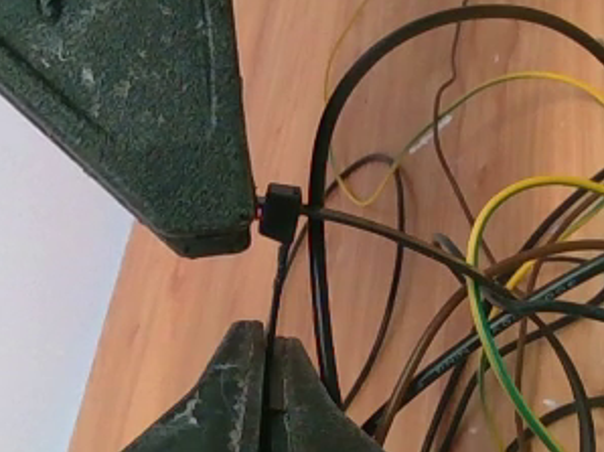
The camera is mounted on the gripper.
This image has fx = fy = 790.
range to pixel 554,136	11 in
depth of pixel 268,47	22 in
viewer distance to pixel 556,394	9 in
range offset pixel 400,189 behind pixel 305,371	9 in
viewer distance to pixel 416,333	11 in
